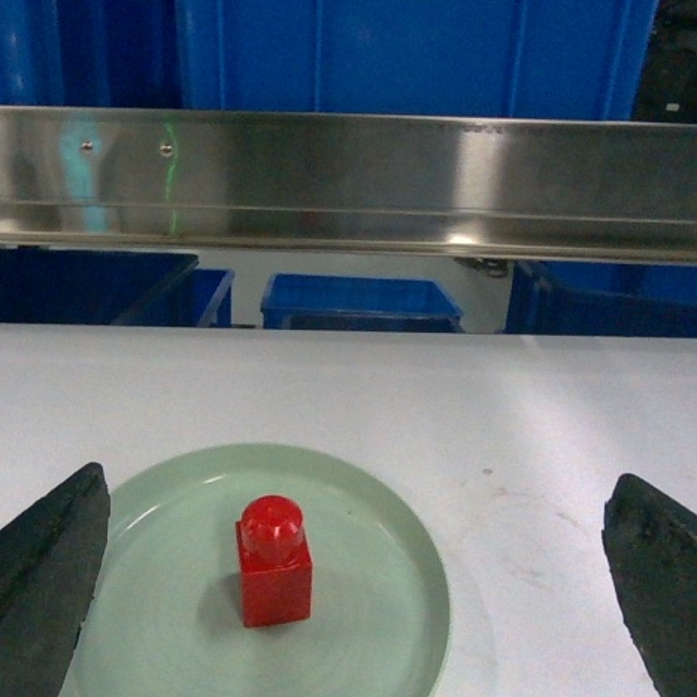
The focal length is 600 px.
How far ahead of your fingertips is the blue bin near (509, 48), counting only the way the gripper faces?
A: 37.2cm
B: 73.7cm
A: 37.2cm
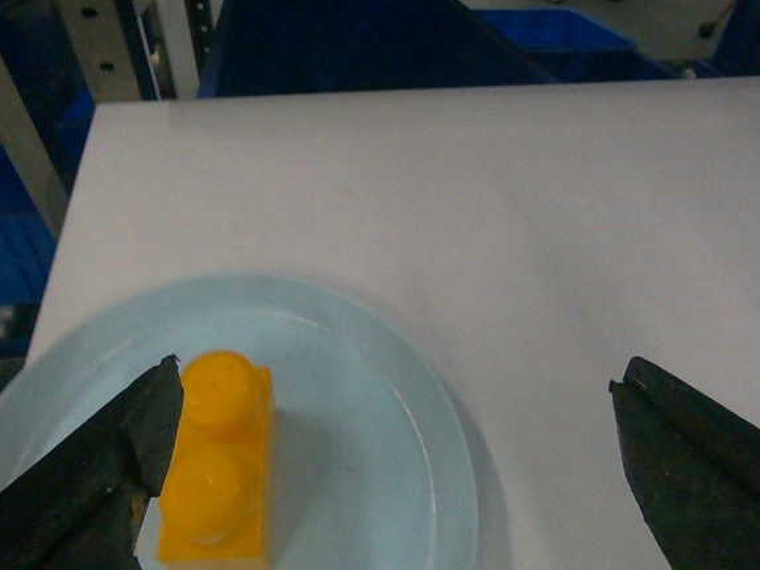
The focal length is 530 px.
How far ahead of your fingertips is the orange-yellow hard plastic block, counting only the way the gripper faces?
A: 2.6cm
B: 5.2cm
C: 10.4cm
A: 2.6cm
